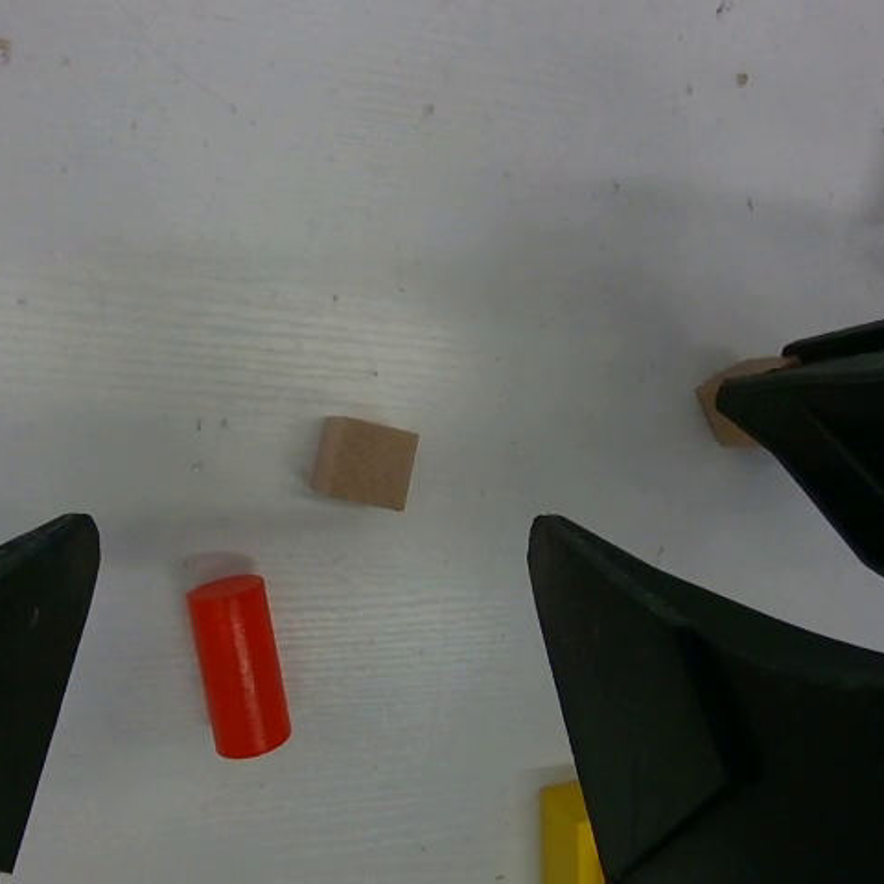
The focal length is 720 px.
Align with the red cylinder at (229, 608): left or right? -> left
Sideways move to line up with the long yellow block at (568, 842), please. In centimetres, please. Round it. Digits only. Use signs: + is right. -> 9
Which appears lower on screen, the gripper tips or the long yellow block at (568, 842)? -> the long yellow block at (568, 842)
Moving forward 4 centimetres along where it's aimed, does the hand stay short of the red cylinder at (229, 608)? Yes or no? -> no
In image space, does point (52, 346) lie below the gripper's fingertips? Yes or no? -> no
